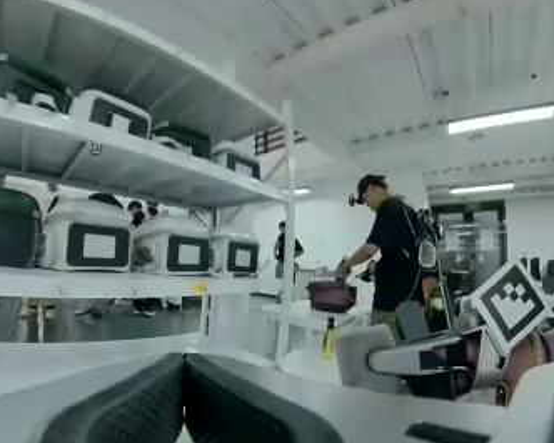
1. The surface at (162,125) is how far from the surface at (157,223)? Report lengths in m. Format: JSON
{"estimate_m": 0.396}
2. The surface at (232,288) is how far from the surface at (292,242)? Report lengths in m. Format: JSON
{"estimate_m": 0.471}
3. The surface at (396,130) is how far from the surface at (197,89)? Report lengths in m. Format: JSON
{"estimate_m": 3.311}
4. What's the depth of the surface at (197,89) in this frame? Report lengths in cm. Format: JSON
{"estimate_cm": 103.3}
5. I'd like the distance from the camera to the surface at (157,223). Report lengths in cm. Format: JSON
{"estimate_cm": 89.8}
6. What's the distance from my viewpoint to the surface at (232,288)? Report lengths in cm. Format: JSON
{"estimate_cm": 93.2}
